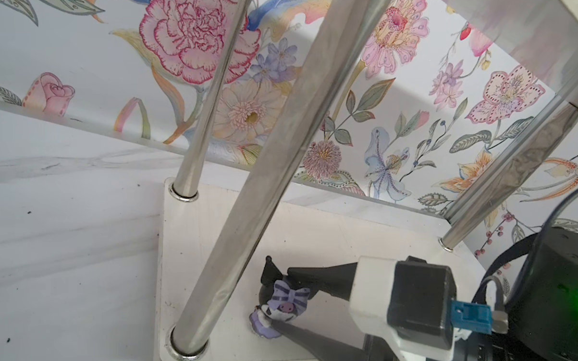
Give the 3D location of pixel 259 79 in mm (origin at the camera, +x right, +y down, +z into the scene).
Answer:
(-47, -152, 543)

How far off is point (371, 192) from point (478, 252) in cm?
34.5

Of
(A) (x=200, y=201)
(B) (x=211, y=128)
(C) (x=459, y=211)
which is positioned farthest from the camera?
(C) (x=459, y=211)

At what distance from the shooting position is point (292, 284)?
0.819ft

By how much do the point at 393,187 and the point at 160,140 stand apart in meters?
0.534

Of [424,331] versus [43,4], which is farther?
[43,4]

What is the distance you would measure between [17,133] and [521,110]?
3.045 ft

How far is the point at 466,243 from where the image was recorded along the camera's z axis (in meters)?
0.862

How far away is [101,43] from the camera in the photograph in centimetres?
45.1

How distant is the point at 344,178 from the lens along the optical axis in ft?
2.377

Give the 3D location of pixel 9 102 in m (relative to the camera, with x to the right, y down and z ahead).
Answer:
(-0.374, -0.095, 0.458)

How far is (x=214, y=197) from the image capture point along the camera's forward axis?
0.372 meters

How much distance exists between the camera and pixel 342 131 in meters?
0.653

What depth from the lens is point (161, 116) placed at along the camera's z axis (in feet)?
1.732

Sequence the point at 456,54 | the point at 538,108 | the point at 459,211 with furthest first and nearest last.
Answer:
the point at 459,211, the point at 538,108, the point at 456,54

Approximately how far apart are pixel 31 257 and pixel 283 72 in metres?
0.407

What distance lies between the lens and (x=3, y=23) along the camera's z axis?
0.411 m

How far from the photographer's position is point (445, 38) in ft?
1.931

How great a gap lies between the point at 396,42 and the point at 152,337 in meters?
0.549

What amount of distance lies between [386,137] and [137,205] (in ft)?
1.652

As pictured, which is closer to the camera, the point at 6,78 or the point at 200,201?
the point at 200,201

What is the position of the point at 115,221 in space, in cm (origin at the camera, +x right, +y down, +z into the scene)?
(-19.3, 4.4, 36.9)
